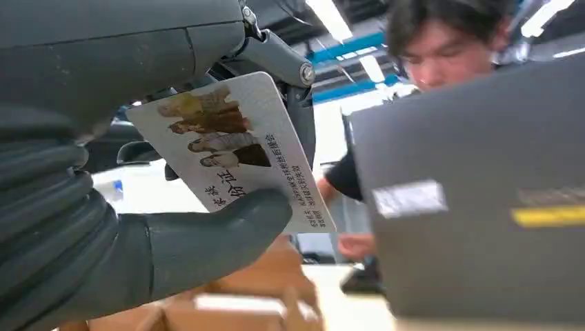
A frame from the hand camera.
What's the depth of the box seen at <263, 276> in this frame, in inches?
I'd say 9in.

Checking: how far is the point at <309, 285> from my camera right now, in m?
That's 0.21m.

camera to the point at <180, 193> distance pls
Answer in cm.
62cm from the camera.

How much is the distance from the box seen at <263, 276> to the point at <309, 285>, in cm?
It's about 4cm.

